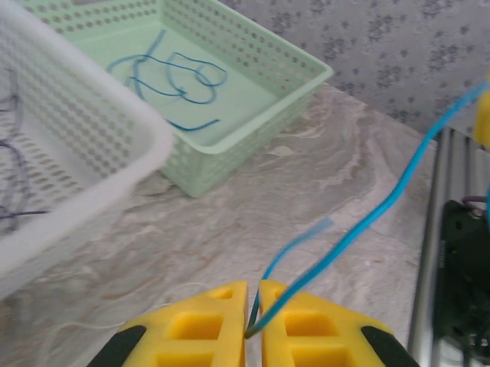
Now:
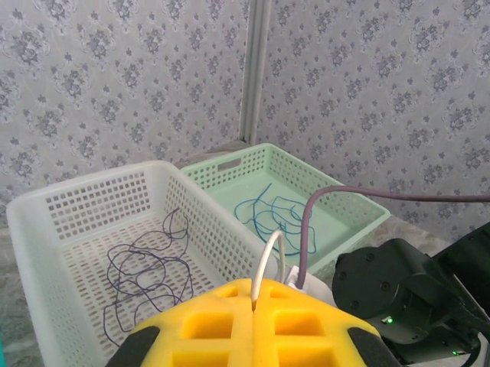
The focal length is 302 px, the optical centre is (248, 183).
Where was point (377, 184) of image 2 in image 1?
[309, 46]
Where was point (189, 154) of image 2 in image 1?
out of view
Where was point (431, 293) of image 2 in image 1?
moved
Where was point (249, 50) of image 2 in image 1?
out of view
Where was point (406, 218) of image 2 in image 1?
[341, 90]
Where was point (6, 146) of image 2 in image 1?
out of view
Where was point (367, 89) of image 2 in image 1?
out of view
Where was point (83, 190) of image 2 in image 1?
out of view
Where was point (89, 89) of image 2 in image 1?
out of view
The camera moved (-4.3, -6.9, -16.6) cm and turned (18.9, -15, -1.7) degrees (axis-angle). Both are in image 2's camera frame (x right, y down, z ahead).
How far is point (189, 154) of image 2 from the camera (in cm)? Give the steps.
In image 1: out of view, so can't triangulate
Depth: about 84.7 cm
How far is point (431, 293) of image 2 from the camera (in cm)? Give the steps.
In image 1: it moved, so can't triangulate
Depth: about 21.0 cm
